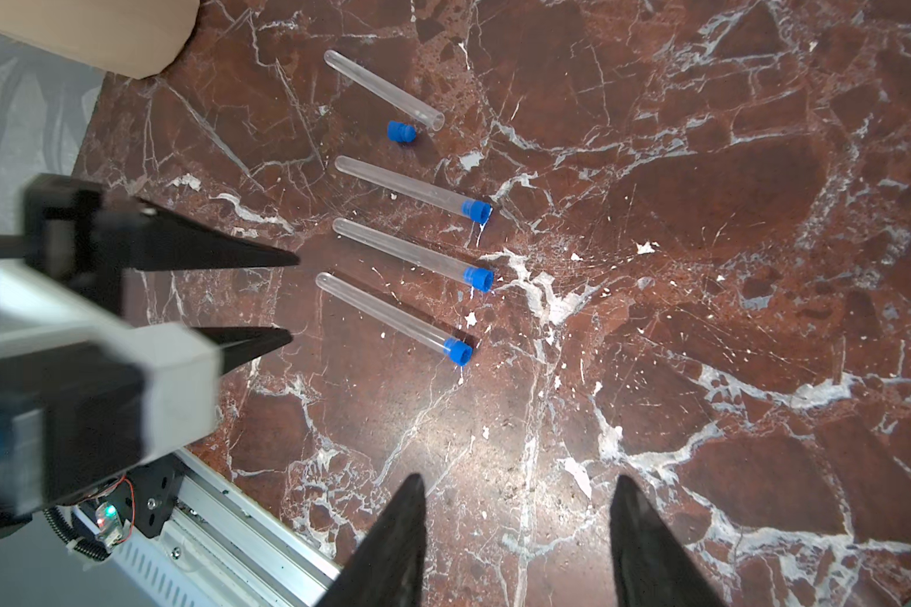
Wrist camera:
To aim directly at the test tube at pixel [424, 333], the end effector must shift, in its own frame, down.
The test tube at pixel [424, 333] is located 24.7 cm from the end effector's fingertips.
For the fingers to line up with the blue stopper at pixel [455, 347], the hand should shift 4.8 cm to the left.
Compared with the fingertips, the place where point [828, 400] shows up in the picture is higher.
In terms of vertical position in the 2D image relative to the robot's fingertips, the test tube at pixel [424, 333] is further up.
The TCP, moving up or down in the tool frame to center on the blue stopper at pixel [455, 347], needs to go 10.2 cm down.
